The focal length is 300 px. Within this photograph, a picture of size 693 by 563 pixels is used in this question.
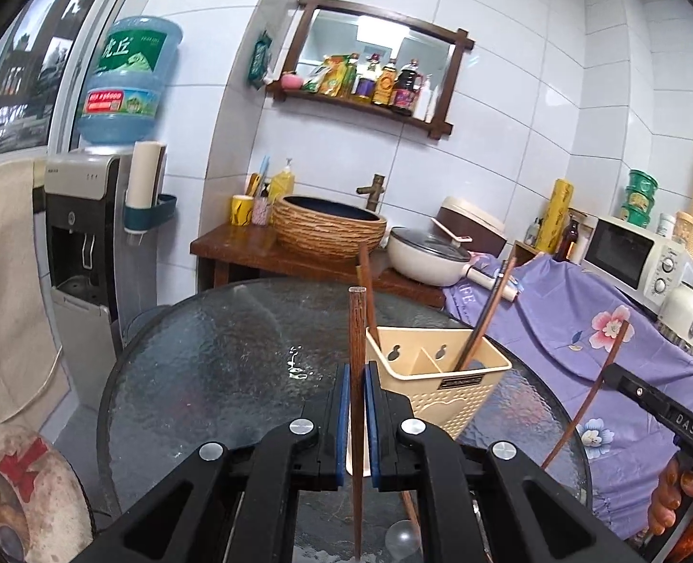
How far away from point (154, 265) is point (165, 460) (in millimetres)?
839

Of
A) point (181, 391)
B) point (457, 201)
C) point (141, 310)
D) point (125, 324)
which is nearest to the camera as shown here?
point (181, 391)

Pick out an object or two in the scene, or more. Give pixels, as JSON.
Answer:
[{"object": "clear plastic spoon", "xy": [402, 542]}]

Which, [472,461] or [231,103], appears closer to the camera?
[472,461]

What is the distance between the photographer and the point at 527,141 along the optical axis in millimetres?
1094

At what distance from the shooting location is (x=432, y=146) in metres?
1.13

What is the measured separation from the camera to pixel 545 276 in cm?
97.4

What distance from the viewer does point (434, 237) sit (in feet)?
3.26

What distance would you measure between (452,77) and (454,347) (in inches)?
47.70

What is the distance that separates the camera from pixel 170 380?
1.065 ft

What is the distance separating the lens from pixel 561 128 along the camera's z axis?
1043mm

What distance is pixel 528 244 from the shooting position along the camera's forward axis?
48.48 inches

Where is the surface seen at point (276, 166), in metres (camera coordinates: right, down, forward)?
(-0.299, -0.491, 1.159)

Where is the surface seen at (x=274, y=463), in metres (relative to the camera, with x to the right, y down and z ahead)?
(-0.018, 0.044, 0.060)

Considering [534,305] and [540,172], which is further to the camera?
[540,172]

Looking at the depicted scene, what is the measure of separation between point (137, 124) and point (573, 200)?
175.7cm

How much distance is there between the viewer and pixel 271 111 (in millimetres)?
1068

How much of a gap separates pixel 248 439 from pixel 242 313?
0.925 ft
